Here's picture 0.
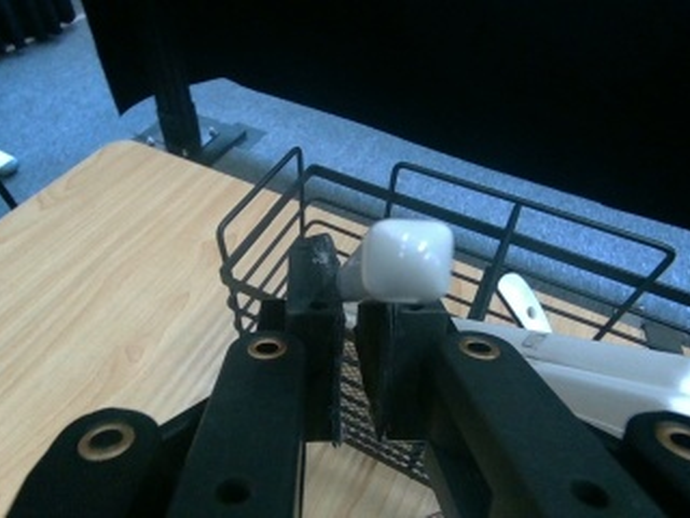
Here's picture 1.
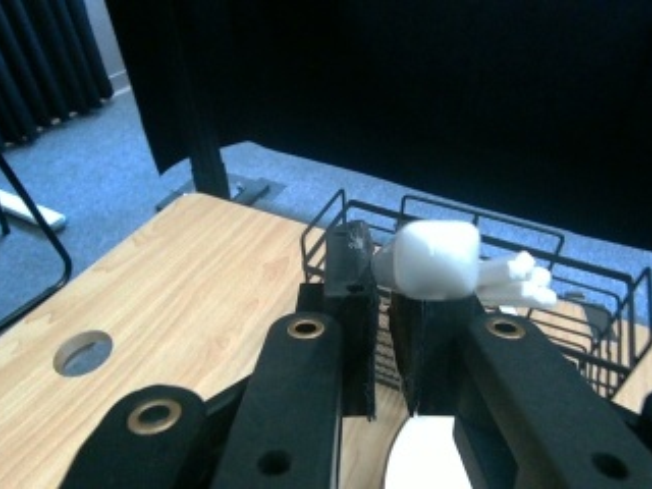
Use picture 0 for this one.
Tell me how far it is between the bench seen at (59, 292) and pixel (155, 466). 33.5 cm
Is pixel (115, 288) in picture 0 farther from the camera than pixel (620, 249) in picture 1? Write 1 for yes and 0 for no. 0
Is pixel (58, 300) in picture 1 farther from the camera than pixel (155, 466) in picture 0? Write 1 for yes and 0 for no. 1
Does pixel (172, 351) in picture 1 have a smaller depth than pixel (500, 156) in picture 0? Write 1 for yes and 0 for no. 1
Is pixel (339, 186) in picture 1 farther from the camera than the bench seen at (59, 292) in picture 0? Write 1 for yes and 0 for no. 1
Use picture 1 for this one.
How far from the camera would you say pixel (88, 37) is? 206.9 cm
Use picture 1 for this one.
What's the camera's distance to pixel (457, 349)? 7.8 cm
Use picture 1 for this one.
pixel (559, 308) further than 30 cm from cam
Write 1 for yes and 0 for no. 1
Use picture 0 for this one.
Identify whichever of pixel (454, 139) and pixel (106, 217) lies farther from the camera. Pixel (454, 139)
